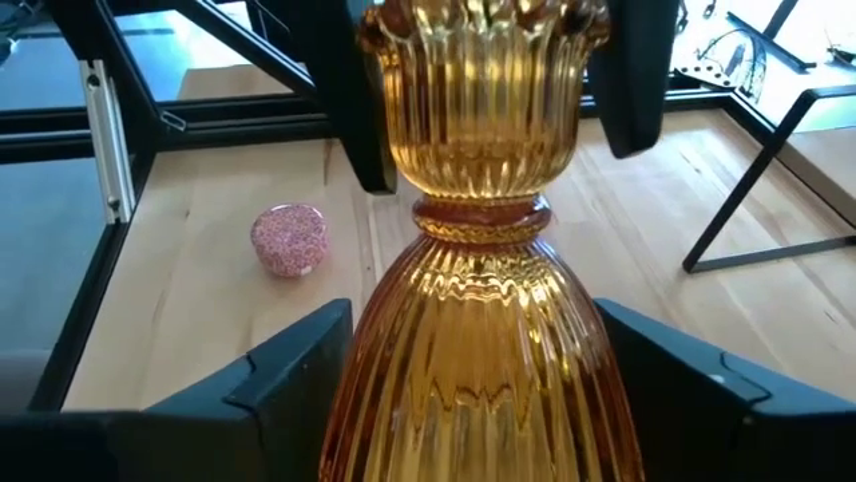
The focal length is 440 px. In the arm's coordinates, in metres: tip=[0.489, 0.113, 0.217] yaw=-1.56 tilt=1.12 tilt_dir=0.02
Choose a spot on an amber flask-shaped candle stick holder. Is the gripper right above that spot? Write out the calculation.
Amber flask-shaped candle stick holder: at (479, 396)
Going straight down, the gripper lands at: (478, 314)
Gap right in the picture ≈ -0.003 m
Gap up in the picture ≈ -0.033 m
Picture right, in the arm's axes = (cos(yaw), sin(yaw)) = (cos(-1.56), sin(-1.56)) = (0.011, -1.000)
Picture up, in the arm's axes = (-sin(yaw), cos(yaw)) = (1.000, 0.011)
Move = gap right × picture right + gap up × picture up = -0.003 × (0.011, -1.000) + (-0.033) × (1.000, 0.011) = (-0.033, 0.003) m
Goal = tip + move = (0.489, 0.113) + (-0.033, 0.003) = (0.456, 0.116) m
Length of the move = √((-0.033)² + 0.003²) = 0.033 m
Lined up (within 0.02 m)? 0.033 ≥ 0.02, so no
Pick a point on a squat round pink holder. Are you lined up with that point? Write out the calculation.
Squat round pink holder: at (289, 228)
Going straight down, the gripper lands at: (478, 314)
Gap right in the picture ≈ -0.137 m
Gap up in the picture ≈ 0.197 m
Picture right, in the arm's axes = (cos(yaw), sin(yaw)) = (cos(-1.56), sin(-1.56)) = (0.011, -1.000)
Picture up, in the arm's axes = (-sin(yaw), cos(yaw)) = (1.000, 0.011)
Move = gap right × picture right + gap up × picture up = -0.137 × (0.011, -1.000) + 0.197 × (1.000, 0.011) = (0.195, 0.139) m
Goal = tip + move = (0.489, 0.113) + (0.195, 0.139) = (0.684, 0.252) m
Length of the move = √(0.195² + 0.139²) = 0.239 m
Lined up (within 0.02 m)? 0.239 ≥ 0.02, so no
